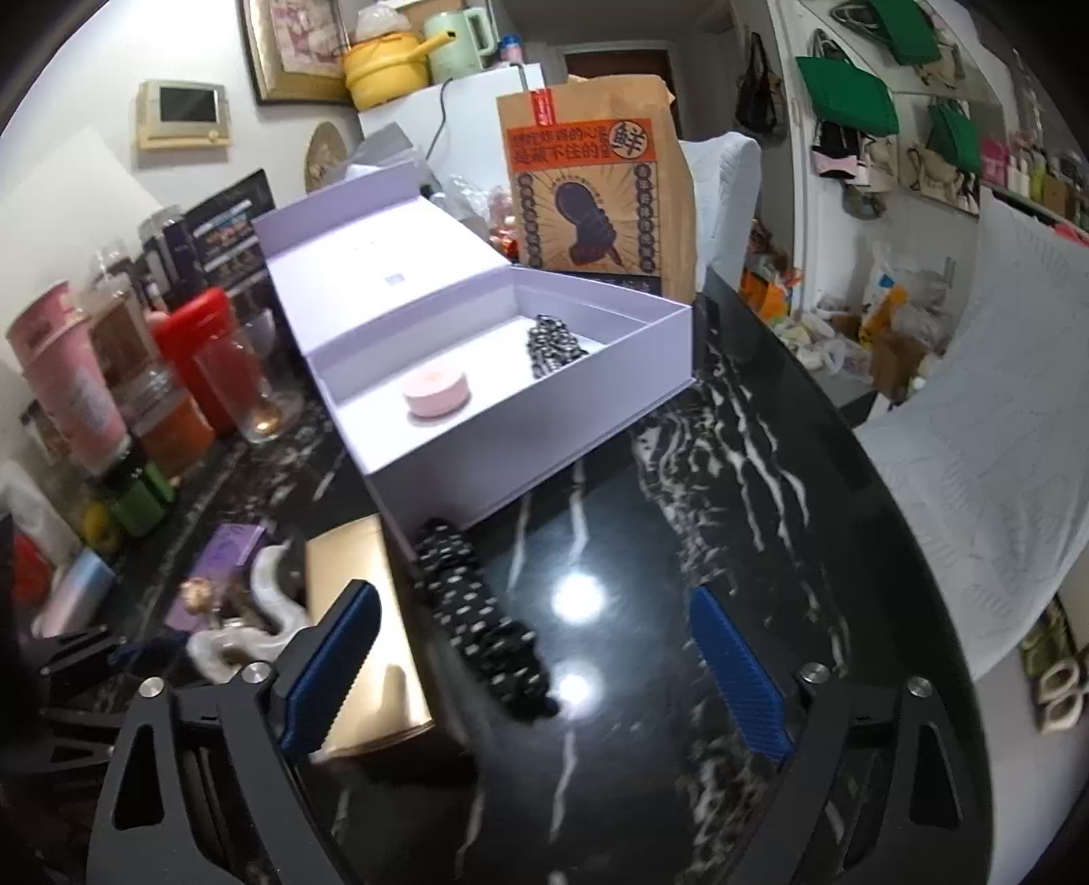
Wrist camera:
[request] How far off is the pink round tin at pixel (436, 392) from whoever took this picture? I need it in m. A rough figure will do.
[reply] 0.29 meters
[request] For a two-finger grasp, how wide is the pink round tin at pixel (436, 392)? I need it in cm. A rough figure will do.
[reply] 5 centimeters
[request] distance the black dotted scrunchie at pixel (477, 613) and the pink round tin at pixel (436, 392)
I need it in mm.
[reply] 181 millimeters
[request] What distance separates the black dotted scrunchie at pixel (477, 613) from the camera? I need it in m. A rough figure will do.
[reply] 0.15 meters
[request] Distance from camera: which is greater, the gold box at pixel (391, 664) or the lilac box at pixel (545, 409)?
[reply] the lilac box
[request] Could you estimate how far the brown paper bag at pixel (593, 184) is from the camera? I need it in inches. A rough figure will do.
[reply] 12 inches
